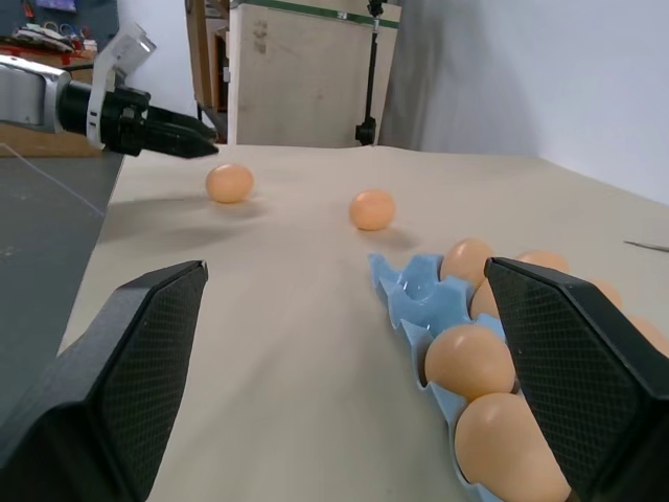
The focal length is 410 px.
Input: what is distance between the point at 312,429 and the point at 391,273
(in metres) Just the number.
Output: 0.125
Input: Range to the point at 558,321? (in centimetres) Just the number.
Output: 7.3
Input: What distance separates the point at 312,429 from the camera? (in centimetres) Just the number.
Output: 20.1
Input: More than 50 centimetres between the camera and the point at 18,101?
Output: no
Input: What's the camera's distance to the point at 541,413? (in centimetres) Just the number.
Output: 8.0
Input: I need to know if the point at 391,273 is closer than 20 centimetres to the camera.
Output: no
